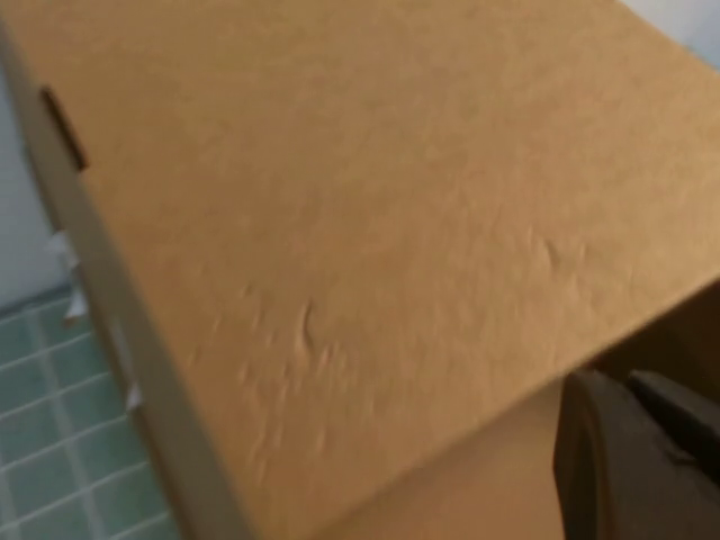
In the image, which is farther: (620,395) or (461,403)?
(461,403)

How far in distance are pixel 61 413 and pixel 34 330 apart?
7.8 cm

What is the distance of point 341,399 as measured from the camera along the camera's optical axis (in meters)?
0.200

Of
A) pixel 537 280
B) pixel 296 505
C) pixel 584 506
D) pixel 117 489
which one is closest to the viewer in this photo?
pixel 584 506

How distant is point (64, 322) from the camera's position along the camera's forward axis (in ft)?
1.743

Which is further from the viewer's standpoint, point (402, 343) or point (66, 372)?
point (66, 372)

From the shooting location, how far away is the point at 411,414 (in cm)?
19.9

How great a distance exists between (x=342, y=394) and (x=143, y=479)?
0.311 m

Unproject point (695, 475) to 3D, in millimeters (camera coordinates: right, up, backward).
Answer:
(42, -24, -84)

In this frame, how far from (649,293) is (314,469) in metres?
0.131

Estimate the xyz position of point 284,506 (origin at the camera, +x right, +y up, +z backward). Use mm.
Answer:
(-18, -60, -179)

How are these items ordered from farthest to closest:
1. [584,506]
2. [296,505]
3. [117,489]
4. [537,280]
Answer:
[117,489] → [537,280] → [296,505] → [584,506]

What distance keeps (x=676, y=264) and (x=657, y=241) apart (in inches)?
0.44

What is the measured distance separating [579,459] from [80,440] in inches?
17.35

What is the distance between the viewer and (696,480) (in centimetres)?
8.3

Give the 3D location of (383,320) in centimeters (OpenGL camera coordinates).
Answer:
(1.0, -1.3, -21.9)

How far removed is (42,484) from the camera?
0.453m

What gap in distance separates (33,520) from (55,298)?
17.7 cm

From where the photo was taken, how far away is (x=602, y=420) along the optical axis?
0.315 ft

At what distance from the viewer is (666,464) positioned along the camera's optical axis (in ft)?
0.280

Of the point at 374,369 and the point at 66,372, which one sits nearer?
the point at 374,369

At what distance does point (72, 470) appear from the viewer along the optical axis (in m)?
0.461

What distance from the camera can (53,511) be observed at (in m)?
0.443
